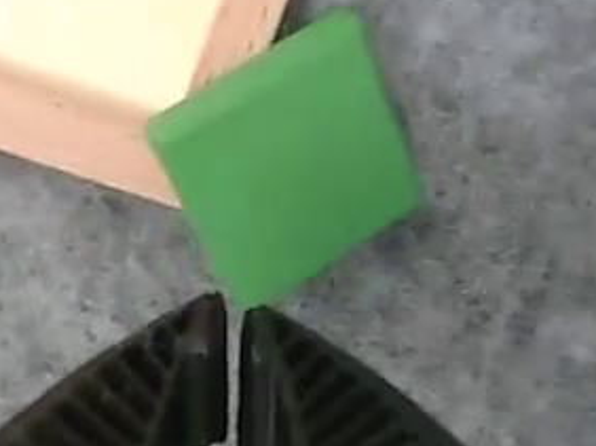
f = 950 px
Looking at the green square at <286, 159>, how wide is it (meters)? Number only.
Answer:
0.036
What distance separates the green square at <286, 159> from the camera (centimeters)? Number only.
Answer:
14.6
